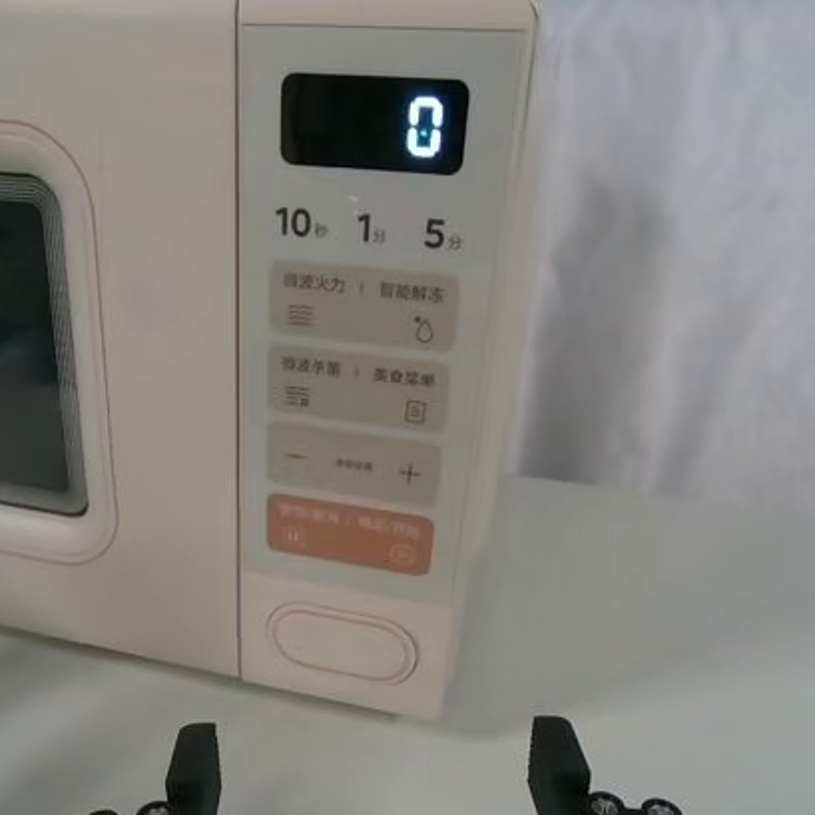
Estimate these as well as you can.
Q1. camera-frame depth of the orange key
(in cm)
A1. 27 centimetres

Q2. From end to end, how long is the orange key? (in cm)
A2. 6 centimetres

